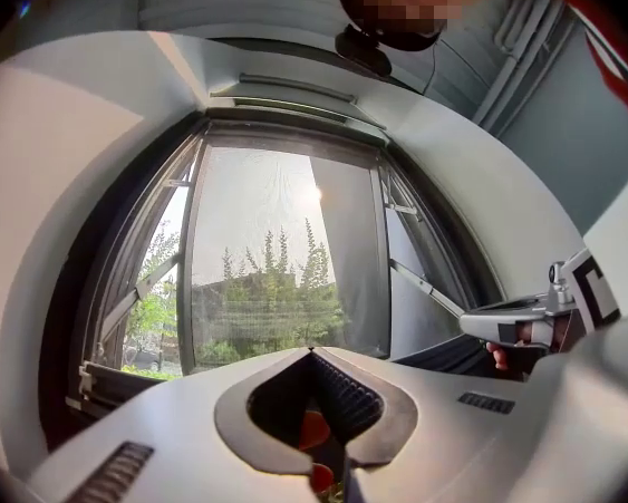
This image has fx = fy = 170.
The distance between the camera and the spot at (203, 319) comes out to forty-two centimetres.
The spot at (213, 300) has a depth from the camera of forty-three centimetres.
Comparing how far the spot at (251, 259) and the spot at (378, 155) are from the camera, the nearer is the spot at (251, 259).
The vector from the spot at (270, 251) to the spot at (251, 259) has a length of six centimetres.
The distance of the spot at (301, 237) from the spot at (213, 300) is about thirty-three centimetres.
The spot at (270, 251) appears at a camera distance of fifty-one centimetres.
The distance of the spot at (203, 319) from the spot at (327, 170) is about sixty-seven centimetres.
